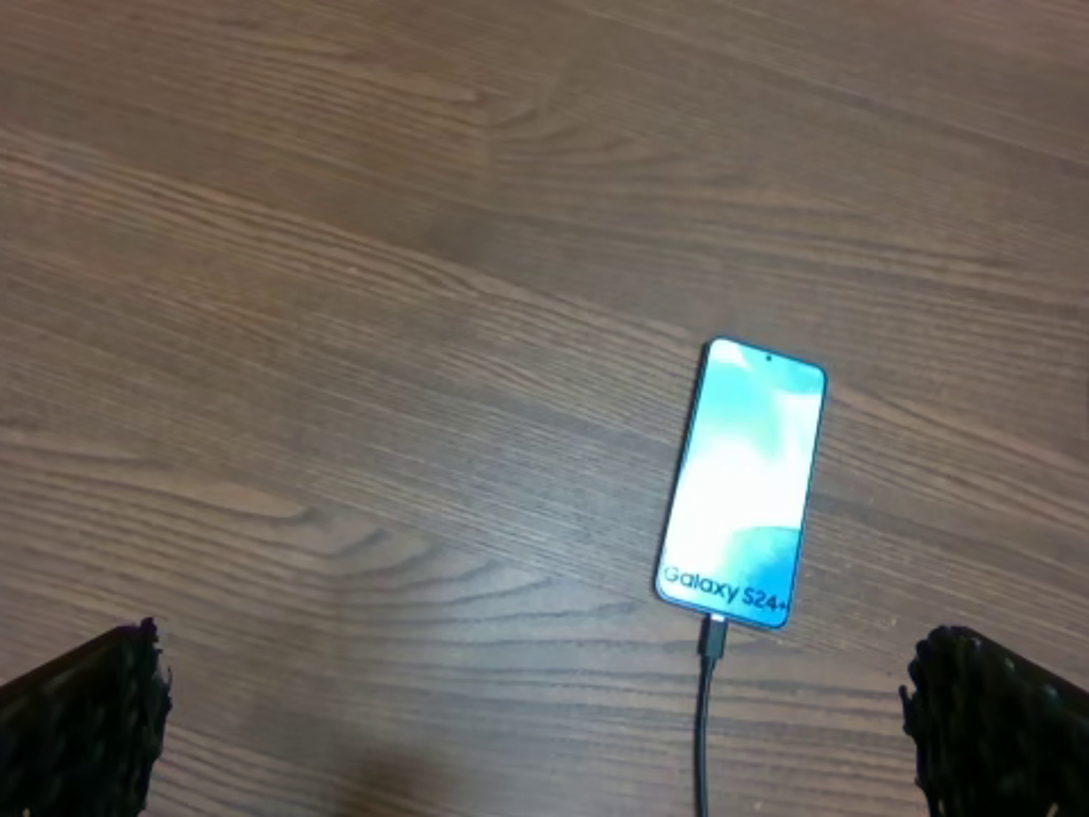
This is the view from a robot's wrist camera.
Operator: To pick up the slim blue-screen smartphone, how wide is it across?
a: 16 centimetres b: 33 centimetres c: 7 centimetres
Robot: c
Operator: Along the viewing direction, how far away is the slim blue-screen smartphone?
a: 12 centimetres b: 42 centimetres c: 22 centimetres
Robot: b
Operator: How big is the slim blue-screen smartphone along its longest side?
a: 25 centimetres b: 10 centimetres c: 15 centimetres d: 6 centimetres
Robot: c
